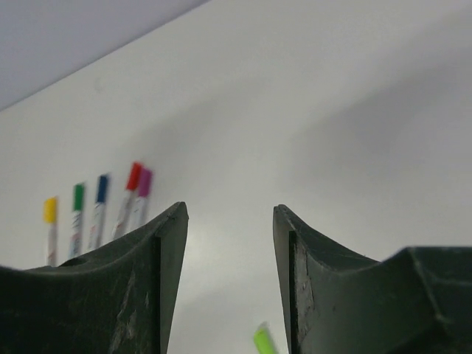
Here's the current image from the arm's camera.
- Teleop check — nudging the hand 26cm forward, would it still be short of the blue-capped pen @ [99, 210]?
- No.
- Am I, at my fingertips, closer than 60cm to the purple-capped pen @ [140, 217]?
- Yes.
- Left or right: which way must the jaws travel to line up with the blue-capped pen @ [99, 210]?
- Left.
